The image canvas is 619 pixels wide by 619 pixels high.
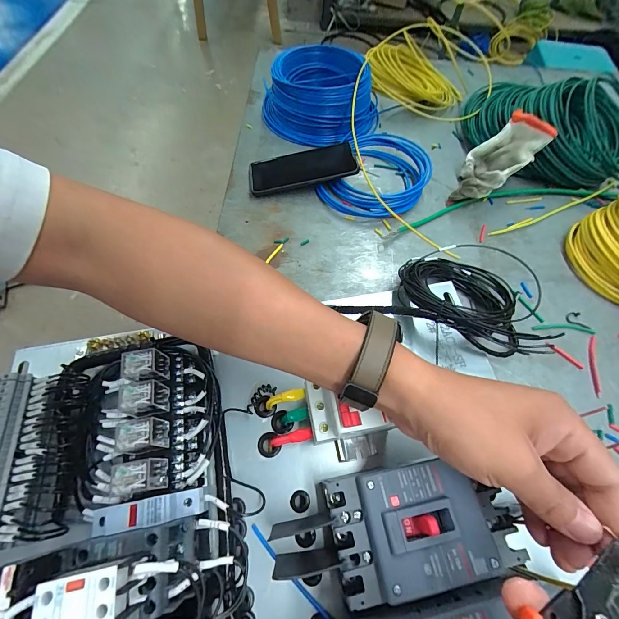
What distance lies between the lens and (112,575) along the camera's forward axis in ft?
0.52

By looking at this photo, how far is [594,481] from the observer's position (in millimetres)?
182

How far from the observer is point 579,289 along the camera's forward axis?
1.369 feet

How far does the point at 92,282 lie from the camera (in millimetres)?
218

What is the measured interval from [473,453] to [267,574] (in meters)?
0.20

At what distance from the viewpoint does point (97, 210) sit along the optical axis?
20.4 centimetres

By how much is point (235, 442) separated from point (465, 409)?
0.688ft

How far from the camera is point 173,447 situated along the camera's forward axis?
263 mm

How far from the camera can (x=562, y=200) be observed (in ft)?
1.64

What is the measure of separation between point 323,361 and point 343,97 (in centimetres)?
47.9

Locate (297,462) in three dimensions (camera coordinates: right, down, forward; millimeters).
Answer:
(-12, 145, 291)

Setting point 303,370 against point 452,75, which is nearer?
point 303,370

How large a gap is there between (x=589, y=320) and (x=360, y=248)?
0.31 m

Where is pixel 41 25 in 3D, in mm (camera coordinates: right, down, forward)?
(-1399, -1481, 1599)

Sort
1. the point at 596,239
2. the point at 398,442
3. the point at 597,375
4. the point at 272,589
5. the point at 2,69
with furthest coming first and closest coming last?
the point at 2,69 → the point at 596,239 → the point at 597,375 → the point at 398,442 → the point at 272,589

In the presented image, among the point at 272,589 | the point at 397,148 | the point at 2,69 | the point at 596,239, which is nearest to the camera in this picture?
the point at 272,589

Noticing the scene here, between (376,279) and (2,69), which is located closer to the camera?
(376,279)

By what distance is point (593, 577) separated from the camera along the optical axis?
15.5 cm

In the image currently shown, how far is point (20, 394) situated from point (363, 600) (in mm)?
321

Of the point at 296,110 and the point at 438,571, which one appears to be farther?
the point at 296,110

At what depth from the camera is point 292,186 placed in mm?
454

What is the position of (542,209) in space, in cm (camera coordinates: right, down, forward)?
(37.1, -15.9, 48.8)

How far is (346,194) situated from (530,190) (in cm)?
31.9
